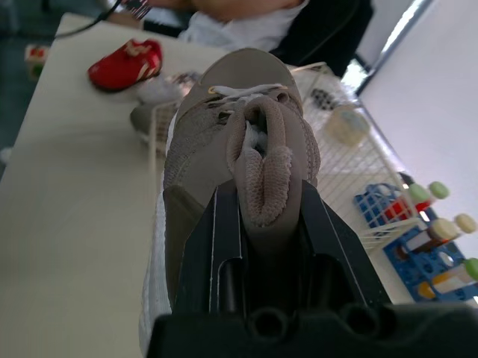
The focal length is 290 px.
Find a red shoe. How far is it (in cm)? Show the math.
Pixel: (137, 61)
Edges: (90, 79), (161, 50)
Size in pixels = sqrt((161 - 90)**2 + (79 - 50)**2) = 77 px
Real size ~ 15.4 cm
Distance = focal length * real size / size in pixels = 290 * 15.4 / 77 = 58.0 cm
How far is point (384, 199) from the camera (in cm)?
54.9
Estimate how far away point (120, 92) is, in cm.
56.8
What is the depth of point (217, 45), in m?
0.965
